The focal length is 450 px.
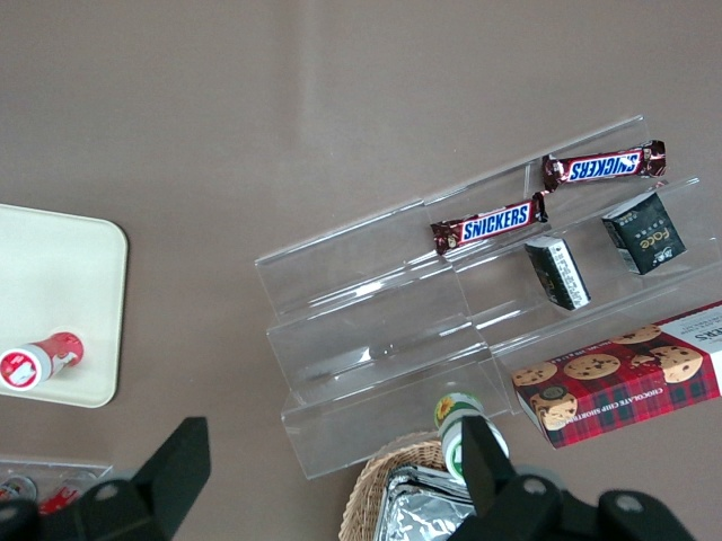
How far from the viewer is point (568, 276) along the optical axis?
1.539 ft

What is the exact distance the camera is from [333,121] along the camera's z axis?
22.39 inches

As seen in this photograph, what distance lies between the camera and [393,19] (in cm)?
55.3

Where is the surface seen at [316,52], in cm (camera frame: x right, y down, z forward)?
(-6.4, -26.7, 55.8)

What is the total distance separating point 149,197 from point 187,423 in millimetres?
523

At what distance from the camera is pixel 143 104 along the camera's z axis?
0.567m

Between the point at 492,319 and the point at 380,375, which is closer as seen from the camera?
the point at 380,375

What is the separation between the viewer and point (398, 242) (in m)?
0.580

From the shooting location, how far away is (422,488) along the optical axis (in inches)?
21.41

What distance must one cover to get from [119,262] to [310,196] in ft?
0.869

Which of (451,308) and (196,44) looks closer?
(451,308)

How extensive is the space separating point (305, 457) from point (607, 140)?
0.531 m

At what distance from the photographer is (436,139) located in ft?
1.869

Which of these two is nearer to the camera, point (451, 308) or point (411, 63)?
point (451, 308)

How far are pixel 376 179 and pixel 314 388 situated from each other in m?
0.277

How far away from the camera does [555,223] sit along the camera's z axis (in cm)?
55.7

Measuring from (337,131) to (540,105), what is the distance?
0.258 m

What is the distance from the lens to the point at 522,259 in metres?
0.584

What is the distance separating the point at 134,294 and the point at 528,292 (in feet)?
1.702

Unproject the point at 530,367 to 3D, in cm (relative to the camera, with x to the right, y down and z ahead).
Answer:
(18.2, 11.3, 50.3)

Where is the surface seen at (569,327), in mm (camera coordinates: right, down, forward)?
(237, 71, 529)
